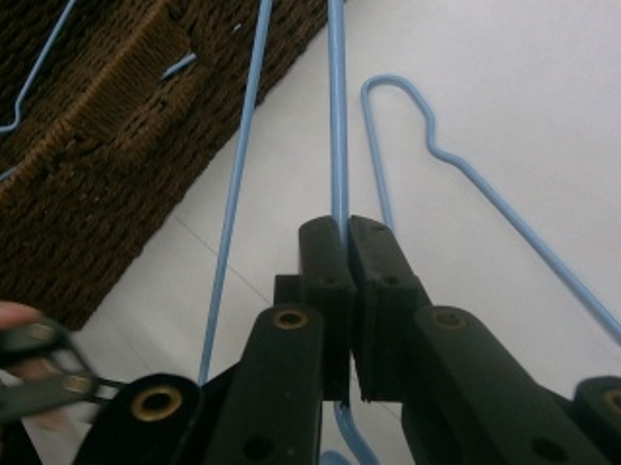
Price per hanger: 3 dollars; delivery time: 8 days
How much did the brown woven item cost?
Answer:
The photo doesn't show its price, so I can't tell.
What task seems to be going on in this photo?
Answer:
Handling wire hangers
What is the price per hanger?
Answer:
3 dollars
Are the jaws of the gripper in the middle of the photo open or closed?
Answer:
They are closed, or nearly so.
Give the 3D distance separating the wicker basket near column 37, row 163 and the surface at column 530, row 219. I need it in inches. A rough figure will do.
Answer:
11 inches
